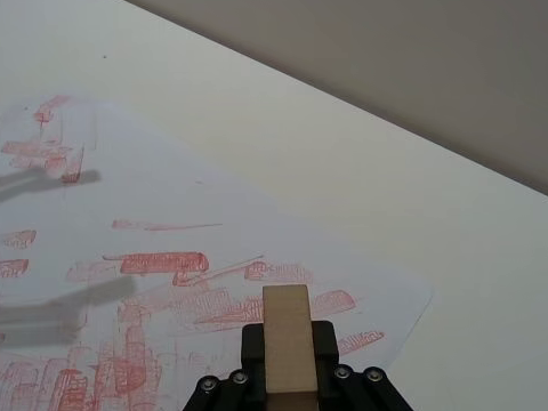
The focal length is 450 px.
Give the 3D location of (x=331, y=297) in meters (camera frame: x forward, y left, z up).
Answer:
(0.218, -0.028, -0.045)

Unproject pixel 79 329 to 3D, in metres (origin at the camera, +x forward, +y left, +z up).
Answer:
(0.195, 0.086, -0.054)

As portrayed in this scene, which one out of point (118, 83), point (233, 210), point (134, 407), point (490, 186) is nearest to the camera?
point (134, 407)

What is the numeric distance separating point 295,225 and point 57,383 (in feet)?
0.446

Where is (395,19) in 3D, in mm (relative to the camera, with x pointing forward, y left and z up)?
(306, -82, 126)

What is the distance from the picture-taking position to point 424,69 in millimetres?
311

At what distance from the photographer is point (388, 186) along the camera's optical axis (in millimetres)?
277

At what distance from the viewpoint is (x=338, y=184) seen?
27.5 cm

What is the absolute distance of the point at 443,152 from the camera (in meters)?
0.306

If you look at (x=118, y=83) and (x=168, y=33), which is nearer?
(x=118, y=83)

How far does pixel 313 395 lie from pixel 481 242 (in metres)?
0.157

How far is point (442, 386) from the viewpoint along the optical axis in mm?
192

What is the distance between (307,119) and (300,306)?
7.48 inches

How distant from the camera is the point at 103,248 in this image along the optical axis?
8.97 inches

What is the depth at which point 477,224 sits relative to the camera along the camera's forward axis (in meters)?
0.259

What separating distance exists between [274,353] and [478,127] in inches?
9.29

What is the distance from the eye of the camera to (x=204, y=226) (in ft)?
0.798

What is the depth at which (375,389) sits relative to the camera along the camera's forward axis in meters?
0.134

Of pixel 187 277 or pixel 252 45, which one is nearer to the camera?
pixel 187 277

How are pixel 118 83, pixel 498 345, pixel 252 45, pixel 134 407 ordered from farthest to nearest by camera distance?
pixel 252 45 → pixel 118 83 → pixel 498 345 → pixel 134 407

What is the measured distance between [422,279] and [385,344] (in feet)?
0.149

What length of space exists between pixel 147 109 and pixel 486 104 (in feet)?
0.754

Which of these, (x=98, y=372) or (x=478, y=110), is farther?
(x=478, y=110)
